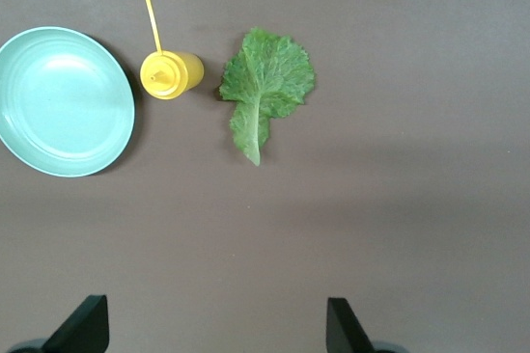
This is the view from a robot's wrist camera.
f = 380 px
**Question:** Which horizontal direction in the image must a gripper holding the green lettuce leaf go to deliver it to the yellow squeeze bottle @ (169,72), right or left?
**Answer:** Left

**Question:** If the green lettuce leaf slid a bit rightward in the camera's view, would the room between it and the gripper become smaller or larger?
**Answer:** Larger

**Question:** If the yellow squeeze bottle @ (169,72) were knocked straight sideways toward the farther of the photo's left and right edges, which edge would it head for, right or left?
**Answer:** Right

